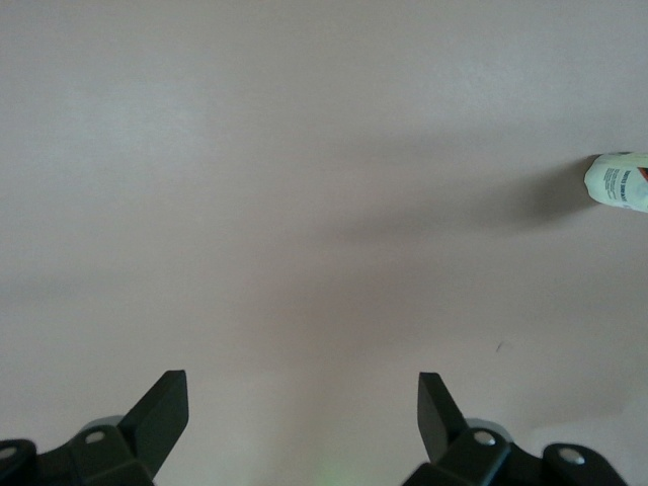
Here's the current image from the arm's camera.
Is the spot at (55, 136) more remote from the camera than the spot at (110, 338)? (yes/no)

No

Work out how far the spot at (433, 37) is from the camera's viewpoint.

About 0.488 m

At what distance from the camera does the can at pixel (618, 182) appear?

About 0.506 m

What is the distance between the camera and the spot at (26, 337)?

About 0.535 m

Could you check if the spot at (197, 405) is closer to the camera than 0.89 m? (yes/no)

Yes

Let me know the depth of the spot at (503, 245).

About 0.581 m

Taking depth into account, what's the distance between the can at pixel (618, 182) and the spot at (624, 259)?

About 0.173 m

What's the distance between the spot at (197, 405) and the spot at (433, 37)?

About 0.613 m

